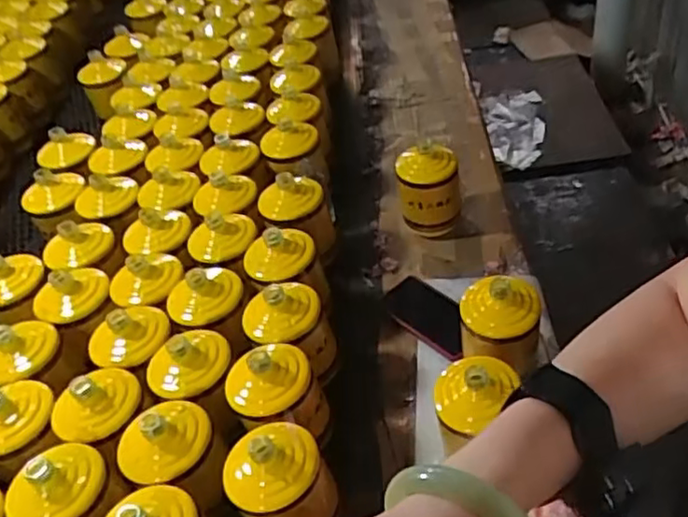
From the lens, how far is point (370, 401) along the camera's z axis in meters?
0.881

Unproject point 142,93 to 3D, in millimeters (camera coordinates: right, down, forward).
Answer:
(-380, -317, 1327)

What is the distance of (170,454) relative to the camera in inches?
27.92

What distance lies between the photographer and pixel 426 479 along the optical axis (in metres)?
0.262

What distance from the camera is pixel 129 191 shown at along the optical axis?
112.6 centimetres

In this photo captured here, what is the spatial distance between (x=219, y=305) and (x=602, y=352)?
601 millimetres

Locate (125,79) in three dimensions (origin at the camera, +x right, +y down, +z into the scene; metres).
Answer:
(-0.414, -0.343, 1.339)

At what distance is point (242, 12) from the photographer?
59.86 inches

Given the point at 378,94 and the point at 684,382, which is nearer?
the point at 684,382

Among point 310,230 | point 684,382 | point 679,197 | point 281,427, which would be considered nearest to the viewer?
point 684,382

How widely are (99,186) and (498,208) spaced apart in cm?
65.3

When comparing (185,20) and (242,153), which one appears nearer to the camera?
(242,153)

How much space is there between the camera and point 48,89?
158.1 cm

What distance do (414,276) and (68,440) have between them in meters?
0.515

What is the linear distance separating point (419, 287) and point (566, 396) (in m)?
0.712

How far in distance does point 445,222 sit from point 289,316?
1.256 ft

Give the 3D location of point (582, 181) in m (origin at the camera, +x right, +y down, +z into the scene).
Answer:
(0.893, -0.287, 2.330)

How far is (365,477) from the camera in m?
0.868

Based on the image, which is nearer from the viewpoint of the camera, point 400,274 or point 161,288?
point 161,288

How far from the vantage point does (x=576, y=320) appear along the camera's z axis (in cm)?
205.5

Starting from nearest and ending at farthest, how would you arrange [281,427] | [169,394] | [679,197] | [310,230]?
[281,427]
[169,394]
[310,230]
[679,197]

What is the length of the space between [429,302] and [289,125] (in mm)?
379

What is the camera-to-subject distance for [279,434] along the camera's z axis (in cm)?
68.5
